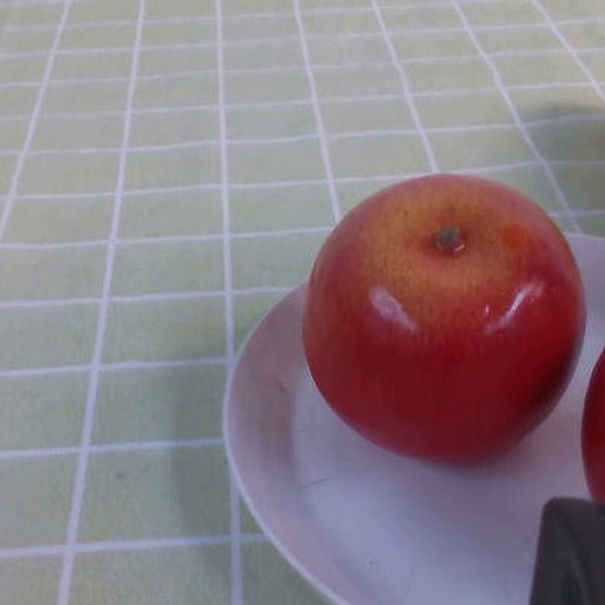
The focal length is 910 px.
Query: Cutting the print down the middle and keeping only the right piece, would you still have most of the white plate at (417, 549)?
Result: Yes
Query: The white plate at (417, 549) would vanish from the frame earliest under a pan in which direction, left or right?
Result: Left
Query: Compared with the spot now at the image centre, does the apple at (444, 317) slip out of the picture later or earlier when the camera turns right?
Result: Later
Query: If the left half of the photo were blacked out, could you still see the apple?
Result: Yes
